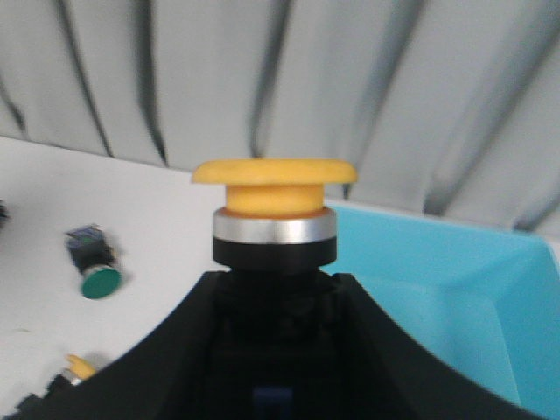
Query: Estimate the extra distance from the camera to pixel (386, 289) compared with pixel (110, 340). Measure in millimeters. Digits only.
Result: 62
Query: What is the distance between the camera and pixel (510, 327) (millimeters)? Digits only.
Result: 433
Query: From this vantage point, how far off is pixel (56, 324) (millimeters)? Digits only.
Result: 416
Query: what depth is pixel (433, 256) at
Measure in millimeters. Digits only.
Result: 441
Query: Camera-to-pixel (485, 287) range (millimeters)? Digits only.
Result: 463
